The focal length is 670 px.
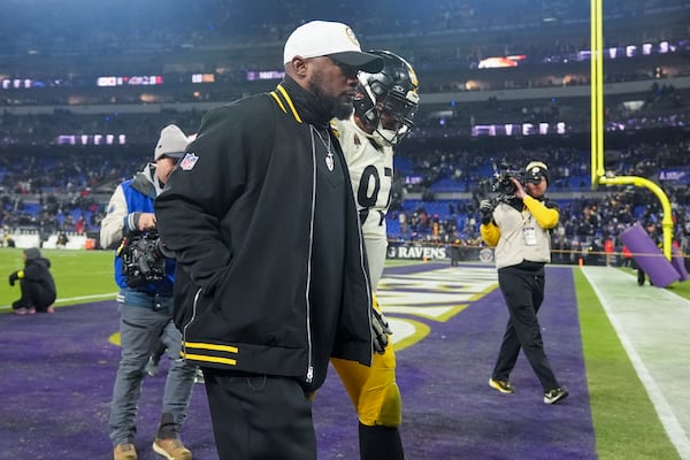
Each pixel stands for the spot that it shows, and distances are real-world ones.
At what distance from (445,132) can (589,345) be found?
43294 mm

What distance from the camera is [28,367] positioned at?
20.7ft

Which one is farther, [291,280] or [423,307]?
[423,307]

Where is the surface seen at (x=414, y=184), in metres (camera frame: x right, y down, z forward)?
(5.12, -3.34, 49.19)

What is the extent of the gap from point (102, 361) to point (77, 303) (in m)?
5.97

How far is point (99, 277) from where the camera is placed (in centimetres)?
1853

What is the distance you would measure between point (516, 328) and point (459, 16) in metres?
55.1

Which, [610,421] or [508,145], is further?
[508,145]

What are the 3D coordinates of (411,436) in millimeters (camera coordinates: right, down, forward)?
(432, 1348, 4367)

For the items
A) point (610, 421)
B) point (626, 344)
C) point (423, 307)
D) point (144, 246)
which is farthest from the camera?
point (423, 307)

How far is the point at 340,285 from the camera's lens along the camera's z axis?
2.28 metres

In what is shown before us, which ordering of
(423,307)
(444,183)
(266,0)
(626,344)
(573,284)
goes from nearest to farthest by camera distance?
(626,344), (423,307), (573,284), (444,183), (266,0)

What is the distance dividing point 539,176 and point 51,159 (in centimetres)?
6197

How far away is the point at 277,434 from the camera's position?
203 centimetres

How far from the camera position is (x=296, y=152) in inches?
85.4

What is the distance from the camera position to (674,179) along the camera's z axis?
4119cm

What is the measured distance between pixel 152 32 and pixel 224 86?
39.7ft

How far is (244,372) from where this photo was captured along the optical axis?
204 cm

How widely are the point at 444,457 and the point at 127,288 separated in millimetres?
2141

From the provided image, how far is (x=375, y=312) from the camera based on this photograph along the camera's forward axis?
3.04m

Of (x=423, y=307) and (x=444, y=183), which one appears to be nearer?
(x=423, y=307)

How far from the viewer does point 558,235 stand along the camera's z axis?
33.5m

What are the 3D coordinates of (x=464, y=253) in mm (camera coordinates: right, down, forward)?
(6257, 1239, 35156)
